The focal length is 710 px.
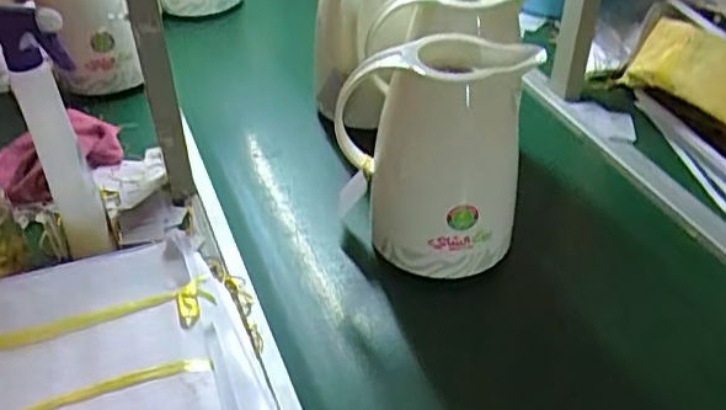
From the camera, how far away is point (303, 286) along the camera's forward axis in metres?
0.76

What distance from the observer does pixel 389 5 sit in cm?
81.5

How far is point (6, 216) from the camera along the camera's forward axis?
682 mm

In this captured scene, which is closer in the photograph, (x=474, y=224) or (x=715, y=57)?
(x=474, y=224)

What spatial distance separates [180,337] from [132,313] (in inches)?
1.99

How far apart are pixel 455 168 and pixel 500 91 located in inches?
3.63

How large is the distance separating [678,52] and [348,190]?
0.45 m

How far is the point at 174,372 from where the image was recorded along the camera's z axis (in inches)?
20.83

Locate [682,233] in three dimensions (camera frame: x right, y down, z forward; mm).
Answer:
(385, 34, 855)

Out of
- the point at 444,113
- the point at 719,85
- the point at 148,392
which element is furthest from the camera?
the point at 719,85

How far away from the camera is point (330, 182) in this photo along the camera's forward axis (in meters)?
1.12

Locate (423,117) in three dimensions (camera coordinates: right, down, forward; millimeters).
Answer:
(59, -85, 687)

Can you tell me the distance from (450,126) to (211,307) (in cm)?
29.1

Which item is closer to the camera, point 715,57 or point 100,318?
point 100,318

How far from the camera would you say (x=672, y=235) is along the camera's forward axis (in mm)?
852

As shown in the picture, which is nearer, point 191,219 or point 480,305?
point 480,305

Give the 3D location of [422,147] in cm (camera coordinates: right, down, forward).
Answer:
(6.0, -5.8, 71.5)

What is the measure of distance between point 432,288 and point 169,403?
0.34m

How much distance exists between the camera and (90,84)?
1.13 m

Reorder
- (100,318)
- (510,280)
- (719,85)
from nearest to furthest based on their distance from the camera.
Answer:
(100,318)
(510,280)
(719,85)

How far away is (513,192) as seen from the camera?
78.0cm

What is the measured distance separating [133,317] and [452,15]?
47.1 centimetres

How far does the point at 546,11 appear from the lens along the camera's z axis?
4.095 ft
